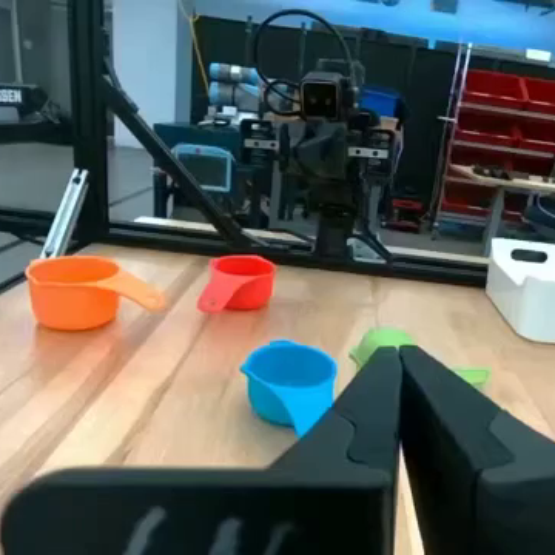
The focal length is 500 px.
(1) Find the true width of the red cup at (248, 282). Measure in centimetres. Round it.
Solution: 8 centimeters
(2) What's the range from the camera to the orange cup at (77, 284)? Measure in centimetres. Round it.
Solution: 46 centimeters
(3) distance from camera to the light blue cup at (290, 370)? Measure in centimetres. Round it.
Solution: 42 centimeters
